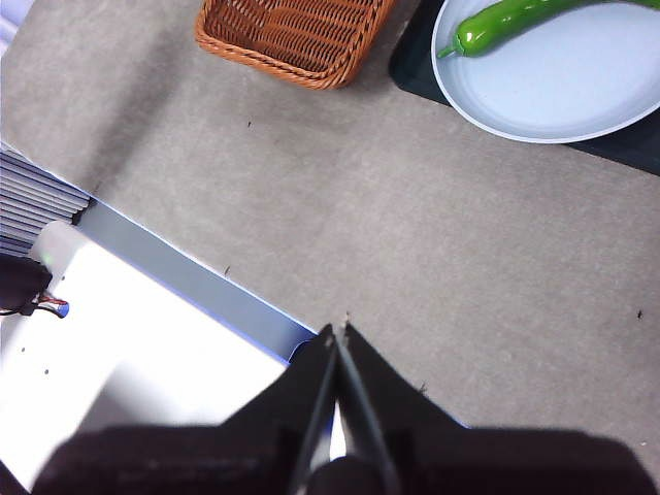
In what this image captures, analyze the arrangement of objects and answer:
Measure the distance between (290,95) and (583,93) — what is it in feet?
0.895

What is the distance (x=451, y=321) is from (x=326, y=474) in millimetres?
312

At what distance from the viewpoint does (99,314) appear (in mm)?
539

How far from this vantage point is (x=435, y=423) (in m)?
0.079

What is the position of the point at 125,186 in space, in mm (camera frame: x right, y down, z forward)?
(-247, -70, 543)

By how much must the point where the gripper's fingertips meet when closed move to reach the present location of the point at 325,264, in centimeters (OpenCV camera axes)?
(-1.3, -1.3, 30.0)

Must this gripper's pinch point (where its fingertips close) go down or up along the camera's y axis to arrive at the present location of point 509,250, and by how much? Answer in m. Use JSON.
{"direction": "up", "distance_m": 0.026}

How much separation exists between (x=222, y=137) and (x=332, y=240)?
185 mm

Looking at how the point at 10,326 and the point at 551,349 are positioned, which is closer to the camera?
the point at 551,349

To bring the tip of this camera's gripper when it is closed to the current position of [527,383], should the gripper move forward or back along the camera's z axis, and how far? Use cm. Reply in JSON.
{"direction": "forward", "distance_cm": 21.5}

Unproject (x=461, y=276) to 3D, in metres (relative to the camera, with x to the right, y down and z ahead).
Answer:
(0.099, 0.025, 0.374)

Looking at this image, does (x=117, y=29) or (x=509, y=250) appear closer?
(x=509, y=250)

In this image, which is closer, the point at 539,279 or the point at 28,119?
the point at 539,279

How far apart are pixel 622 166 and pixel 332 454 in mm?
314

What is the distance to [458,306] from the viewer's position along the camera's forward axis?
37.0 cm

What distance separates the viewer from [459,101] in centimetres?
38.8

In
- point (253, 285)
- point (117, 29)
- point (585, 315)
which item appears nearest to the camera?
point (585, 315)

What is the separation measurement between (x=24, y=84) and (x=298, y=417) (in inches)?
30.99

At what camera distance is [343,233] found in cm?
42.4

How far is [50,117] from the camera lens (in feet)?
2.066

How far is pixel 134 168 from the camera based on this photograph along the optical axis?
1.788 feet

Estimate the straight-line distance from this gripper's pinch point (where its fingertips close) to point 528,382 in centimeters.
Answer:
26.3

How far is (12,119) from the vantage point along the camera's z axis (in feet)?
2.173

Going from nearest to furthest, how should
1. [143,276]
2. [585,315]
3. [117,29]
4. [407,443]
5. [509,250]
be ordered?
[407,443] < [585,315] < [509,250] < [143,276] < [117,29]

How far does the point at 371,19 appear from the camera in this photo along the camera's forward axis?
0.394 meters

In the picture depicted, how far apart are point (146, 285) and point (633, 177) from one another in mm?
493

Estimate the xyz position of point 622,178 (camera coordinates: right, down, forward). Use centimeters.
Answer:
(21.2, -5.0, 34.9)
